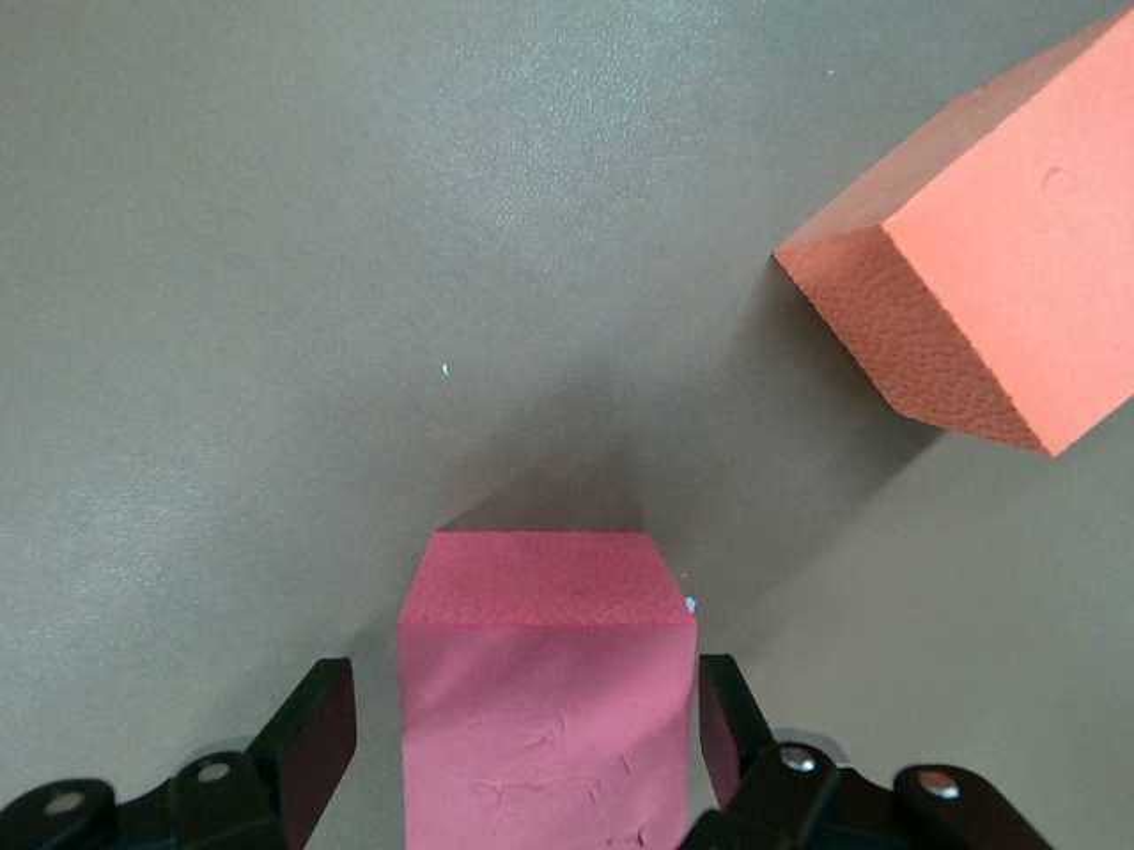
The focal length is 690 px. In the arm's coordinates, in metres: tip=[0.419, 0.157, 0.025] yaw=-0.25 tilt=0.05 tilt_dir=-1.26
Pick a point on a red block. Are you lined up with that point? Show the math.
Red block: pixel (541, 709)
Spot straight below the gripper: (526, 677)
Offset right in the picture ≈ 0.005 m
Offset up in the picture ≈ 0.010 m (measured in the arm's xy plane; from this camera angle, the point appears below the landing spot)
Picture right, in the arm's axes = (cos(yaw), sin(yaw)) = (cos(-0.25), sin(-0.25)) = (0.969, -0.247)
Picture up, in the arm's axes = (-sin(yaw), cos(yaw)) = (0.247, 0.969)
Move = offset right × picture right + offset up × picture up = 0.005 × (0.969, -0.247) + 0.010 × (0.247, 0.969) = (0.007, 0.008) m
New position = tip + move = (0.419, 0.157) + (0.007, 0.008) = (0.426, 0.165) m
Distance to move = √(0.007² + 0.008²) = 0.011 m
Lined up (within 0.02 m)? 0.011 < 0.02, so yes
